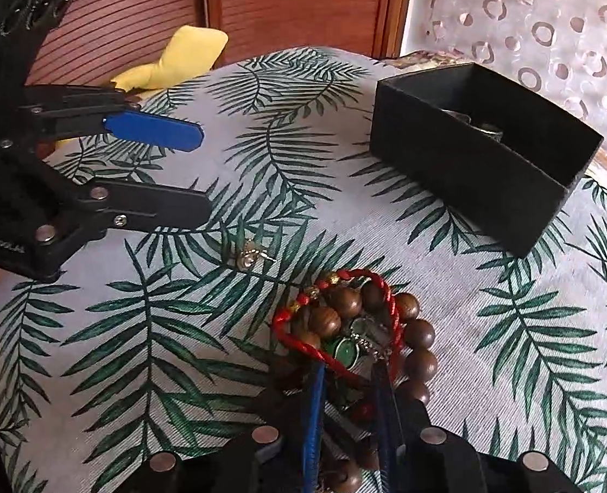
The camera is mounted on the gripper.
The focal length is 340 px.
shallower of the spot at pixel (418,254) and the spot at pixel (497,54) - The spot at pixel (418,254)
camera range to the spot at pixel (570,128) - 0.183 m
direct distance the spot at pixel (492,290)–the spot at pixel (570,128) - 0.159 m
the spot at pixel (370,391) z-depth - 0.115 m
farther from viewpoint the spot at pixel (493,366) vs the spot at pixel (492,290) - The spot at pixel (492,290)
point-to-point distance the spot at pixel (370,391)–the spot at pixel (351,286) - 0.047 m
